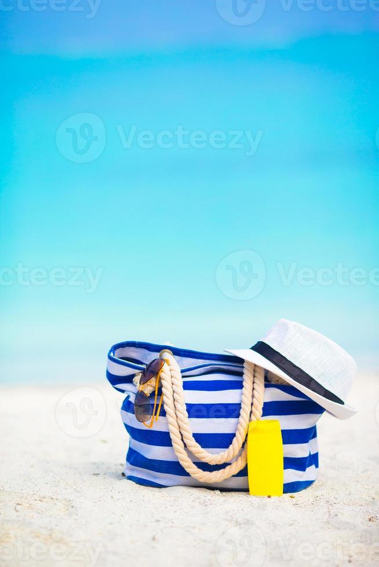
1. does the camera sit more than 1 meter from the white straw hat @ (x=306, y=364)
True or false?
true
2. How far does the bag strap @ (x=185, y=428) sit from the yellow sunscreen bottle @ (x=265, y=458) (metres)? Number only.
0.17
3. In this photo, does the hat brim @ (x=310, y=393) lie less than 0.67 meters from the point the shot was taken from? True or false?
false
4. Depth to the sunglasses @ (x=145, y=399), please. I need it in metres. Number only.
1.67
